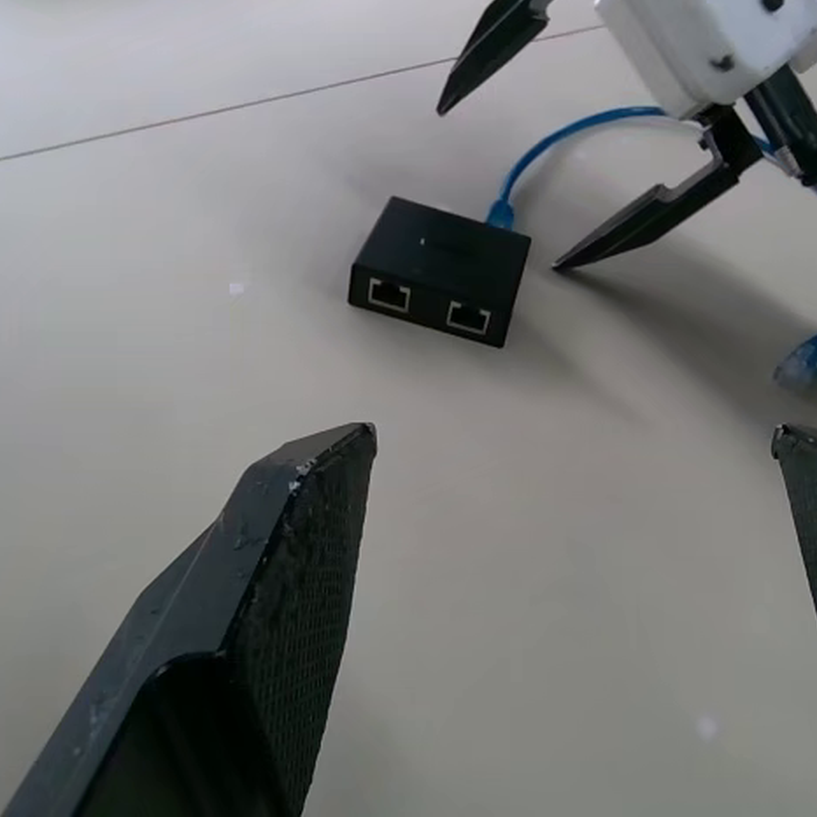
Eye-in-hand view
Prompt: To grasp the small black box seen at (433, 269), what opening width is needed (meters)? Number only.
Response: 0.053

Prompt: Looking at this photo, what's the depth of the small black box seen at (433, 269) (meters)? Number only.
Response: 0.230

